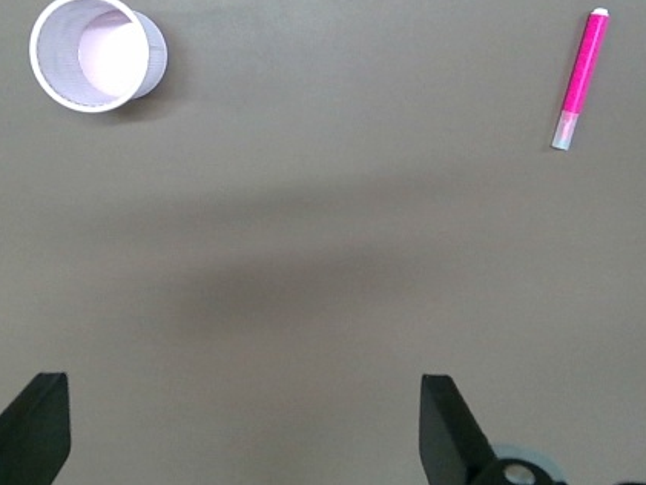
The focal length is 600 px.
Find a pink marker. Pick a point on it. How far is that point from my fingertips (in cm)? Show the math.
Where the fingertips would meet: at (246, 388), depth ≈ 16.4 cm
Pink marker: at (597, 22), depth ≈ 53.4 cm
Forward = object depth − fingertip depth = 53.4 − 16.4 = 37.0 cm
Right of the fingertips ≈ 29.4 cm
Down from the fingertips ≈ -19.0 cm
Distance = √(forward² + right² + down²) = √(37.0² + 29.4² + (-19.0)²) = 50.9 cm
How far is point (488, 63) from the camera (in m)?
0.546
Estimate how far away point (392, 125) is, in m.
0.554
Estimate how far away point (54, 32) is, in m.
0.472
